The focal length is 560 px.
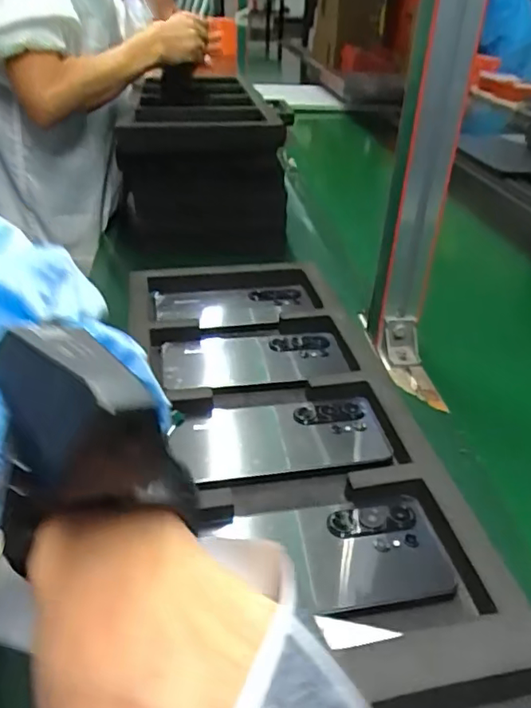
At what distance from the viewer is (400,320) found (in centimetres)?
62.6

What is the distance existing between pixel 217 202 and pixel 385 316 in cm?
31.1

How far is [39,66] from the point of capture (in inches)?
26.44

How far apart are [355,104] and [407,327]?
152.6cm

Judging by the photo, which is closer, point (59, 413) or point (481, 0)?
point (59, 413)

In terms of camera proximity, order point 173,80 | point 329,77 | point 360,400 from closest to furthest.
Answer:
point 360,400 < point 173,80 < point 329,77

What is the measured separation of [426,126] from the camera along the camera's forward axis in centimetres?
67.1

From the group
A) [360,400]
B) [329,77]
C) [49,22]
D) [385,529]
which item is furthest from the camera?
[329,77]

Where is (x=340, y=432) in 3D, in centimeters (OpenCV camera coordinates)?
(6.0, 6.2, 44.9)

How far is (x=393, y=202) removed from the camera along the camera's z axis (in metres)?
0.580

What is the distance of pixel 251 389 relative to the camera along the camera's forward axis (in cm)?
50.3

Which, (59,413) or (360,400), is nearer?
(59,413)

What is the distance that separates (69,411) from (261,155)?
65.7 centimetres

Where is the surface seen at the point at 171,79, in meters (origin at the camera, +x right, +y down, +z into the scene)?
(-0.143, -0.419, 0.861)

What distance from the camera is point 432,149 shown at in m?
0.710

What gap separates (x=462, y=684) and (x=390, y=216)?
479 millimetres

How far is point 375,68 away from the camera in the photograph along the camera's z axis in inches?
98.75

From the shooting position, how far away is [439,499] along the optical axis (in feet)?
1.246

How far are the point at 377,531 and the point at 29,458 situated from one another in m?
0.266

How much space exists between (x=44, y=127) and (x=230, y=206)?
266 millimetres

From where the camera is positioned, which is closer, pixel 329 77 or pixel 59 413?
pixel 59 413

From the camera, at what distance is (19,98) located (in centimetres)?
71.3

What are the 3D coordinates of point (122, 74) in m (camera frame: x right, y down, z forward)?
(-0.181, -0.353, 0.713)
